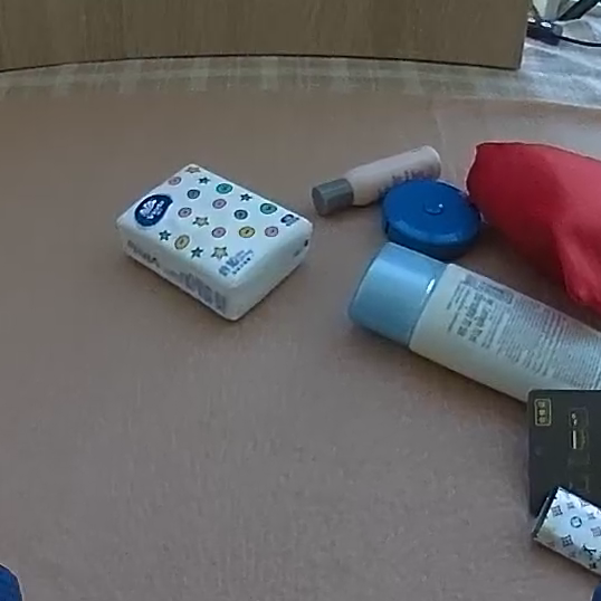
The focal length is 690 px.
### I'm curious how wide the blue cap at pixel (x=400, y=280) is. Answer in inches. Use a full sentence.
A gripper closing on the blue cap at pixel (x=400, y=280) needs an opening of about 1.1 in.

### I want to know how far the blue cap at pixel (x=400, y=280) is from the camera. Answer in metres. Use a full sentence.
The estimated depth of the blue cap at pixel (x=400, y=280) from the camera is 0.277 m.

